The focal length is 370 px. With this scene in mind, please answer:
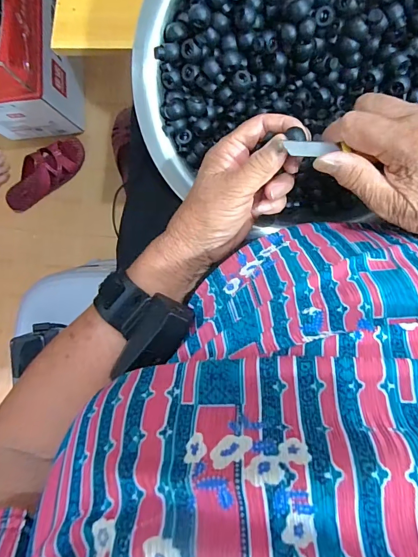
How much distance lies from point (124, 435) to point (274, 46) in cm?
30.0

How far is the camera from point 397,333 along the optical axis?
191mm

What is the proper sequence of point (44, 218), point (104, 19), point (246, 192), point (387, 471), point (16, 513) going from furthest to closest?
1. point (44, 218)
2. point (104, 19)
3. point (246, 192)
4. point (16, 513)
5. point (387, 471)

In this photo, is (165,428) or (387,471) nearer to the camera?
(387,471)

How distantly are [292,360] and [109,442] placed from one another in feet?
0.306

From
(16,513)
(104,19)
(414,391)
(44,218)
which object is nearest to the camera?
(414,391)

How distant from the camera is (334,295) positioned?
224mm

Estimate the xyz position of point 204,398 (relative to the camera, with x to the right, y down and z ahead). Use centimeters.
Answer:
(-0.3, 5.6, 18.9)

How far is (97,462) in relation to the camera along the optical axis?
0.178 metres

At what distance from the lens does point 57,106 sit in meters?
0.765

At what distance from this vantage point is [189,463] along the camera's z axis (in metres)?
0.161

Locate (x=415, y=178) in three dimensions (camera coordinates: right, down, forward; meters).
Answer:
(0.132, -0.066, 0.230)

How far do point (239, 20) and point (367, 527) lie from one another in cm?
32.0

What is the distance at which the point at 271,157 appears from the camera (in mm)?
265

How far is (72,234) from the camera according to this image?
2.979 feet

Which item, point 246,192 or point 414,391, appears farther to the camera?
point 246,192

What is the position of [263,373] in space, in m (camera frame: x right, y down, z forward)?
(0.026, 0.044, 0.188)

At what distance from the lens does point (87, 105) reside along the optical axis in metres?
0.873

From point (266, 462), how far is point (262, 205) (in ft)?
0.653

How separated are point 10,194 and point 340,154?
35.38 inches

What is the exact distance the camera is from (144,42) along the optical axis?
284mm

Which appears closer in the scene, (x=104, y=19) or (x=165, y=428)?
(x=165, y=428)

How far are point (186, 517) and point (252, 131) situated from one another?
0.804 feet
